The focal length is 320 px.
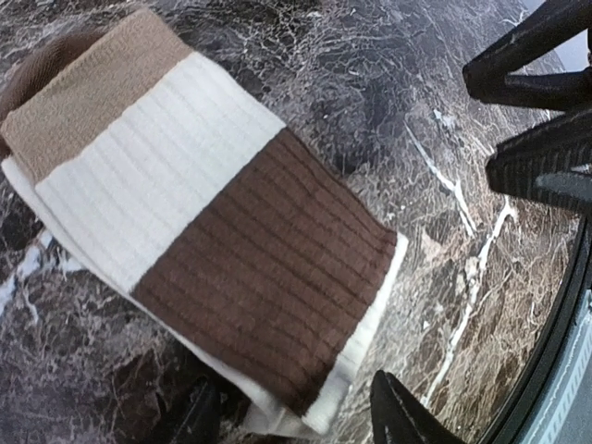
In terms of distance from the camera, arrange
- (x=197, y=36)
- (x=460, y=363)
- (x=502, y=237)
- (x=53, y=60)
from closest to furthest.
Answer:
(x=53, y=60), (x=197, y=36), (x=460, y=363), (x=502, y=237)

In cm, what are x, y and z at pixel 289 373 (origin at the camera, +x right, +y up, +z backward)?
(0.0, -4.5, -8.8)

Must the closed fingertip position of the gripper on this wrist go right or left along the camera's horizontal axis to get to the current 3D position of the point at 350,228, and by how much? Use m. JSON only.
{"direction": "right", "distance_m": 0.020}

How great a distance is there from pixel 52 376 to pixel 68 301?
2.8 centimetres

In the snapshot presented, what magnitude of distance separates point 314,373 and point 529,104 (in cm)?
12.1

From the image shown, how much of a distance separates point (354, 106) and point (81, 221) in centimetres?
12.2

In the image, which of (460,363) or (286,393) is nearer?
(286,393)

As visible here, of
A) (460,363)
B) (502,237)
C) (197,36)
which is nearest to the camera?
(197,36)

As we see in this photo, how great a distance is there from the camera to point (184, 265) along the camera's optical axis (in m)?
0.092

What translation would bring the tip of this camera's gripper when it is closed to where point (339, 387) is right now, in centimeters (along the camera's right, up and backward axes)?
(1.5, -0.3, -0.6)

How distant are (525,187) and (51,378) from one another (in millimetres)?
158

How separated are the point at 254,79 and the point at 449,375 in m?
0.167

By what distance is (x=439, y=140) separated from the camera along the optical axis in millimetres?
158

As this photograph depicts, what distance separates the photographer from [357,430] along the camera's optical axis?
0.366ft

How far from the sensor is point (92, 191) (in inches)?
3.35

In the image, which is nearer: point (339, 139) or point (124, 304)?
point (124, 304)

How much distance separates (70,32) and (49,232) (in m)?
0.086

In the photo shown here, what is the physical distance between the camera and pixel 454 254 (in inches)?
5.77

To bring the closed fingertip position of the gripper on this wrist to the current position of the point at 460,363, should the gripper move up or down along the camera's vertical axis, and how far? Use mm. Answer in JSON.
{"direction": "down", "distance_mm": 21}

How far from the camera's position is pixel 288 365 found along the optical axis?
0.291ft

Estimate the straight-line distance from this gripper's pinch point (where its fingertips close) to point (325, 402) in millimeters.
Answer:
11

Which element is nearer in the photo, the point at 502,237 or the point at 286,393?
the point at 286,393

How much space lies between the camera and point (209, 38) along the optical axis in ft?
0.390

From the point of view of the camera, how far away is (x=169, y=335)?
0.095 meters

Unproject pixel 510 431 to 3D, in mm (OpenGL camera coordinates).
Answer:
(153, -143, -149)

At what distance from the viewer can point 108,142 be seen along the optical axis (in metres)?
0.089

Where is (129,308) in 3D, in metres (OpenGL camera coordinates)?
(-0.052, -0.027, -0.092)
